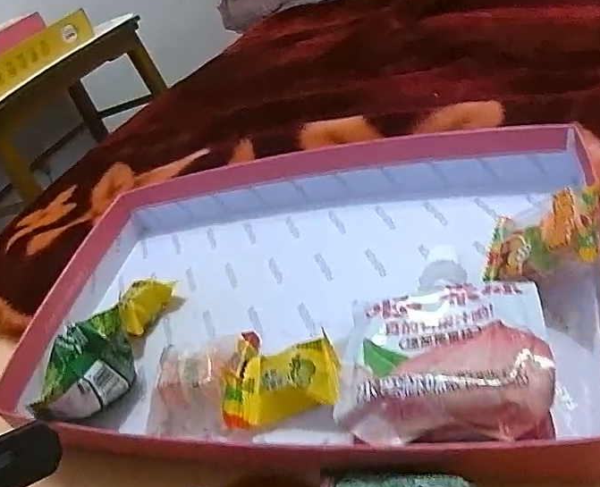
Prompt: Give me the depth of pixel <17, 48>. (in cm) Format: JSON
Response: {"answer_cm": 117.4}

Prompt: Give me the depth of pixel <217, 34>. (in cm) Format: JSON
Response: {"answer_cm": 237.3}

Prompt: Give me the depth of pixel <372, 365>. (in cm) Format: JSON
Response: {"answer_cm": 17.0}

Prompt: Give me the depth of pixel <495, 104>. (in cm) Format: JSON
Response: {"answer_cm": 34.1}

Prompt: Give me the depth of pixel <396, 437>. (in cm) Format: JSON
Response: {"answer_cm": 15.6}

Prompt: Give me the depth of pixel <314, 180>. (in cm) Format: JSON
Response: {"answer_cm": 31.0}

